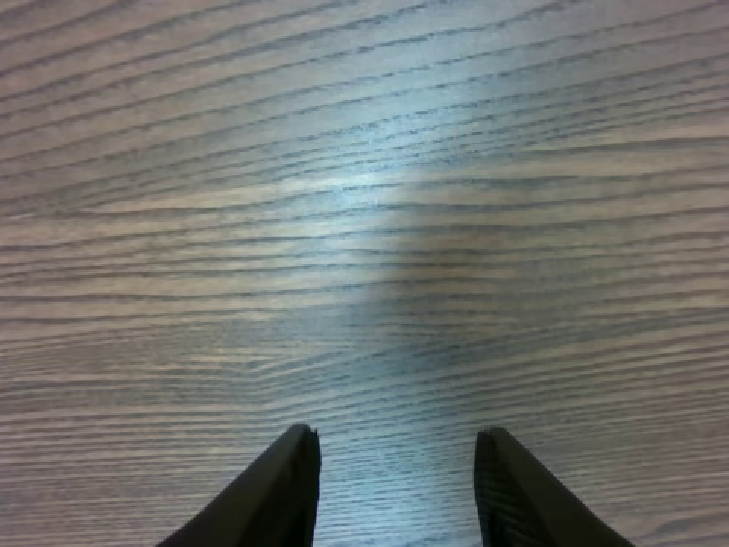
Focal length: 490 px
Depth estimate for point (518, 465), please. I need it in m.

0.073 m

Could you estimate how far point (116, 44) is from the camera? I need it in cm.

19.5 cm

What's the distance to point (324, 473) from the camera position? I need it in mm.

218 mm

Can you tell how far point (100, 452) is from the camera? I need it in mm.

229 mm

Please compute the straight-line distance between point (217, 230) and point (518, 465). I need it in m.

0.161 m

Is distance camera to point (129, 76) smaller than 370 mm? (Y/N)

Y

